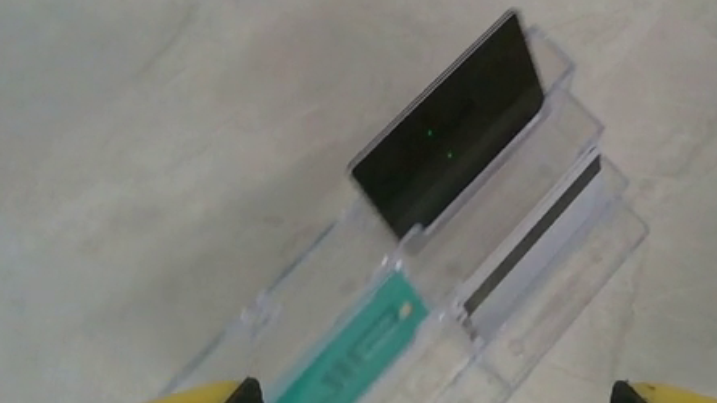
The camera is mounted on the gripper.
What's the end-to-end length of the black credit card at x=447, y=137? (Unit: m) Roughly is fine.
0.08
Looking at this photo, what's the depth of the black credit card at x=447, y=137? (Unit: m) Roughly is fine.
0.23
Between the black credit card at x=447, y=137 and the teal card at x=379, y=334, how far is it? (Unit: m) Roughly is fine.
0.07
